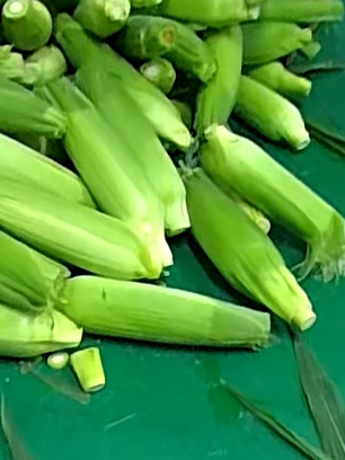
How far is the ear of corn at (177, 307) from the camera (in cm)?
63.9
